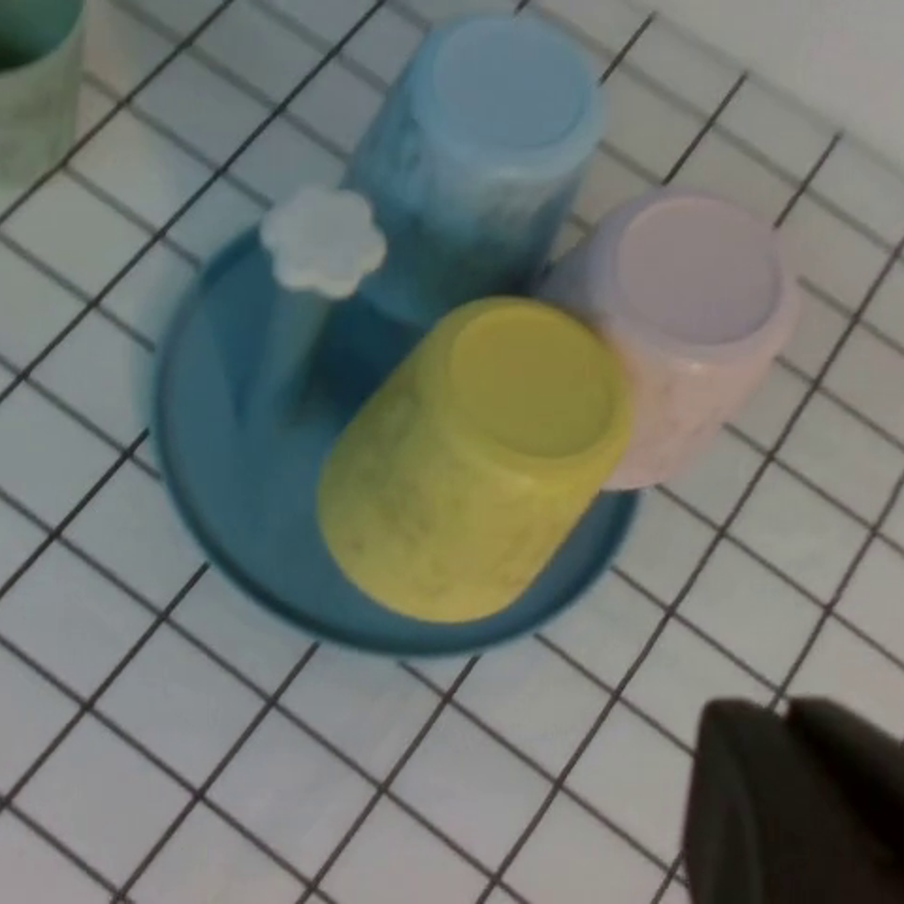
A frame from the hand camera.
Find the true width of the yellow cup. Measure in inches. About 2.5in
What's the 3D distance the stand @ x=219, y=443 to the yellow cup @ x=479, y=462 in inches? About 6.4in
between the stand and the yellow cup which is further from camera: The stand
